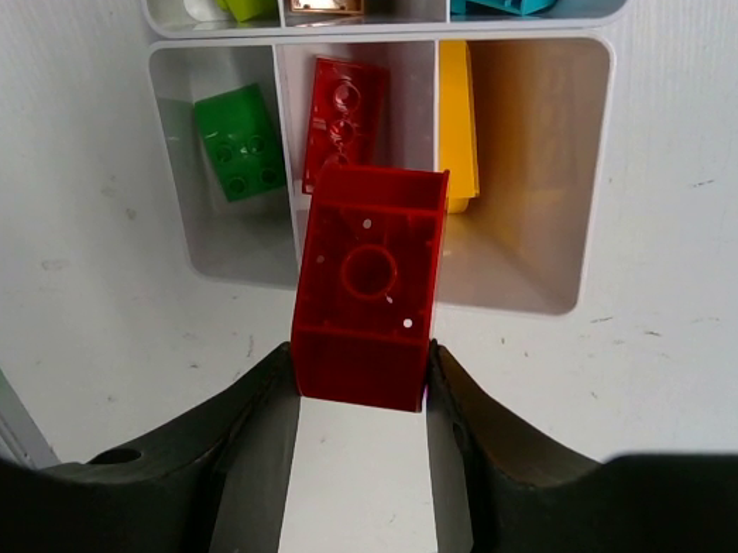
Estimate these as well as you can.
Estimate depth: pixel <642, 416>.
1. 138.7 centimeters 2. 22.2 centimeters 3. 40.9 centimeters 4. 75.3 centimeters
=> 3
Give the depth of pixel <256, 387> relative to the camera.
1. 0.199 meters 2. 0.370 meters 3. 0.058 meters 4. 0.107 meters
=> 4
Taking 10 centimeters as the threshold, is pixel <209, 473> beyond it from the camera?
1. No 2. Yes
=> 1
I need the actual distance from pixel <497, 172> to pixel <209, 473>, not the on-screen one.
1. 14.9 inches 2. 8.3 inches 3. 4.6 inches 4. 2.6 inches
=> 2
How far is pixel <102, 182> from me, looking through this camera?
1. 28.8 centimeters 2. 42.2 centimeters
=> 1
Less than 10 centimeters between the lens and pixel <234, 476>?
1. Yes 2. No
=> 1
